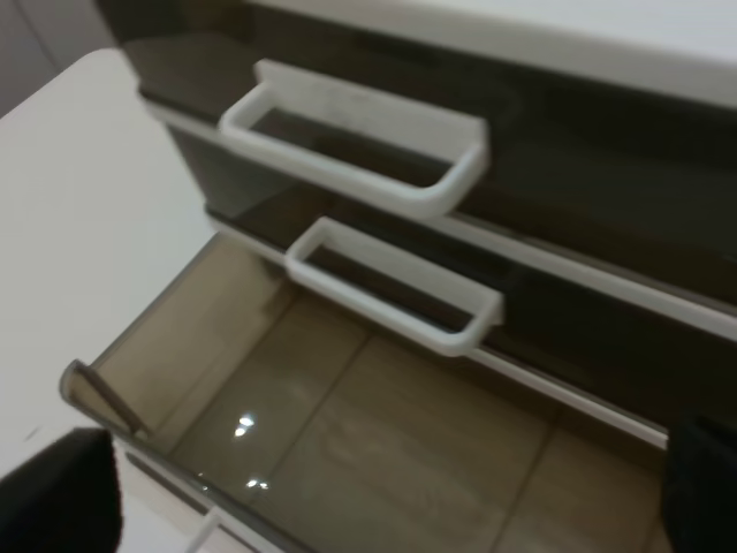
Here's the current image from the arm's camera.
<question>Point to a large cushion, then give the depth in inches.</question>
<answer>Large cushion not visible.</answer>
